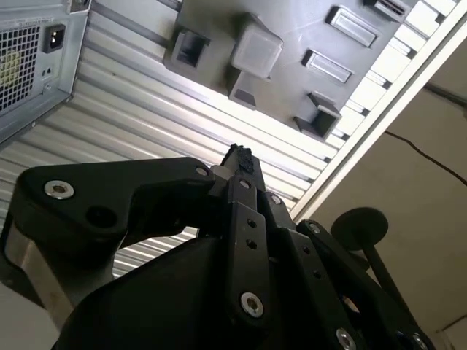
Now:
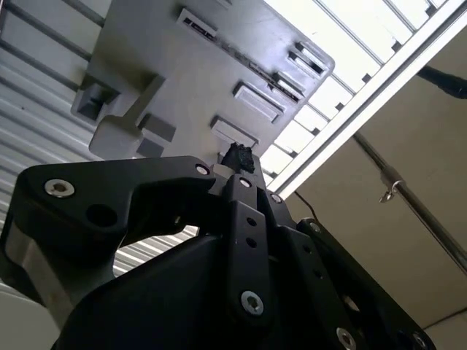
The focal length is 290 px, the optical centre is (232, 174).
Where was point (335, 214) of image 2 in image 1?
[384, 185]
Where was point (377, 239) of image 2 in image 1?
[432, 206]
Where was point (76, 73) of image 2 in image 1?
[165, 26]
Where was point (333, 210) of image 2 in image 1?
[382, 181]
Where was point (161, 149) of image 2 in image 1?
[252, 97]
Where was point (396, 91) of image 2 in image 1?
out of view
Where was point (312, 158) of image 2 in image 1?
[408, 87]
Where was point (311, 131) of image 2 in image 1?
[408, 56]
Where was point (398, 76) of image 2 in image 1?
out of view
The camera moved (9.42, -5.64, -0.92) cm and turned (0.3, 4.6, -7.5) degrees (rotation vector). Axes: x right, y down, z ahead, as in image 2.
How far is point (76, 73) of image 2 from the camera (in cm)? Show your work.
Same point in image 1: (165, 26)
Lens distortion: small
With the camera's turn undone = (165, 26) rotated by (-0.3, -4.6, 7.5) degrees = (161, 16)
Disparity in x = 161 - 76 = 85 px
Pixels from centre = 161 - 232 = -71 px
Depth = (focal length · move right - pixels from centre · move ahead) / disparity = (290 · 9.42 - (-71) · (-0.92)) / 85 = (2731.8 - 65.32) / 85 = 2666.48 / 85 = 31.4 cm
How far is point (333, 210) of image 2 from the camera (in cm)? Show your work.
Same point in image 1: (382, 181)
Lens distortion: small
With the camera's turn undone = (382, 181) rotated by (-0.3, -4.6, 7.5) degrees = (352, 200)
Disparity in x = 352 - 333 = 19 px
Pixels from centre = 352 - 232 = 120 px
Depth = (focal length · move right - pixels from centre · move ahead) / disparity = (290 · 9.42 - 120 · (-0.92)) / 19 = (2731.8 - (-110.4)) / 19 = 2842.2 / 19 = 149.6 cm
